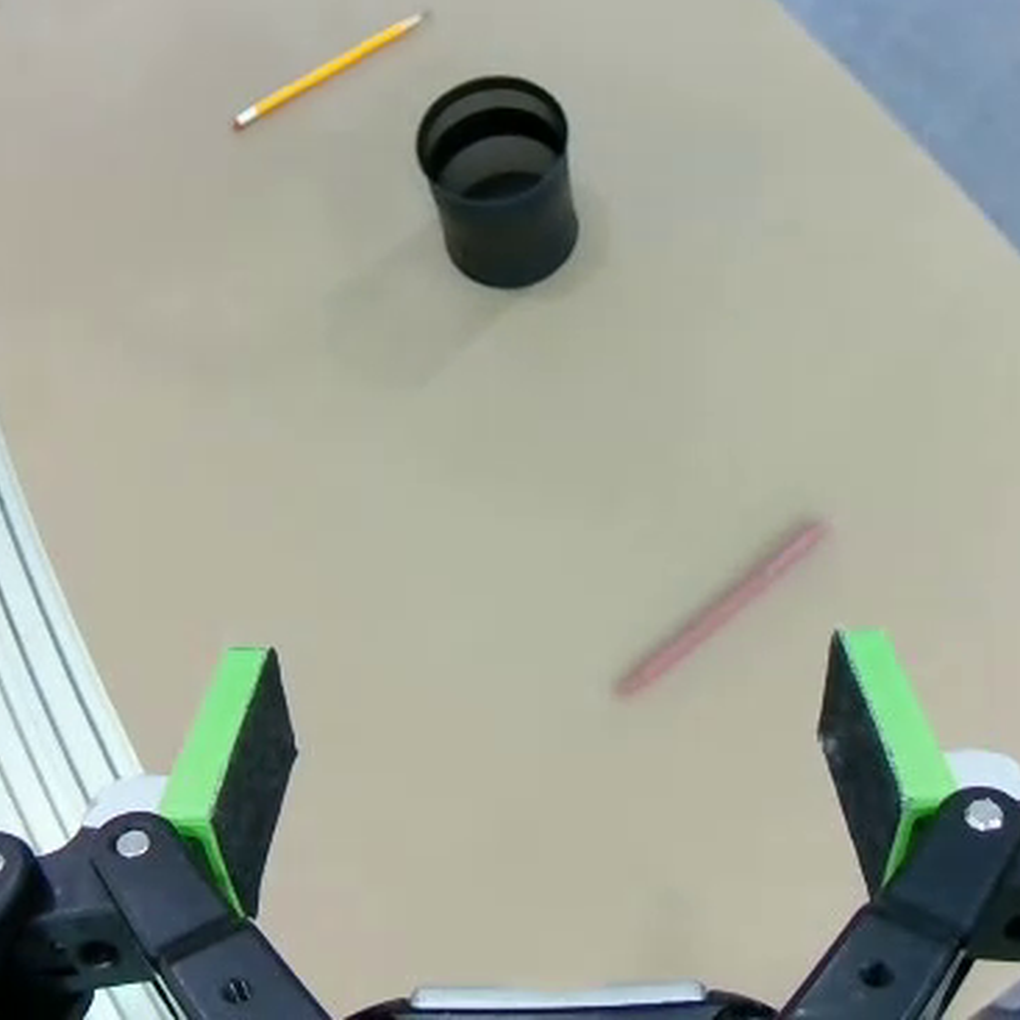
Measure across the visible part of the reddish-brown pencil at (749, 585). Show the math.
Real size ≈ 14.1 cm
Opposite edges: (620, 695), (824, 522)
Apparent size = sqrt((824 - 620)^2 + (695 - 522)^2) = 267 px
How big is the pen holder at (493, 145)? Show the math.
Real size ≈ 12.0 cm
Opposite edges: (485, 80), (508, 287)
Apparent size = sqrt((508 - 485)^2 + (287 - 80)^2) = 208 px
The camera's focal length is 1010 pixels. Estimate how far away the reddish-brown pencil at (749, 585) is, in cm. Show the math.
Distance from the camera = focal length * real size / apparent size = 1010 * 14.1 / 267 = 53.3 cm
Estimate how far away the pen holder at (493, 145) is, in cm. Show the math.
Distance from the camera = focal length * real size / apparent size = 1010 * 12.0 / 208 = 58.3 cm
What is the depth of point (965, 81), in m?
1.743
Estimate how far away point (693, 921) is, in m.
0.458
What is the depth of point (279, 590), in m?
0.542
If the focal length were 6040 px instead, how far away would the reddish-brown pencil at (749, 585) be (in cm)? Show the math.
Distance from the camera = focal length * real size / apparent size = 6040 * 14.1 / 267 = 319.0 cm
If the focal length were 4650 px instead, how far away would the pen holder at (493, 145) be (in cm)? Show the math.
Distance from the camera = focal length * real size / apparent size = 4650 * 12.0 / 208 = 268.3 cm
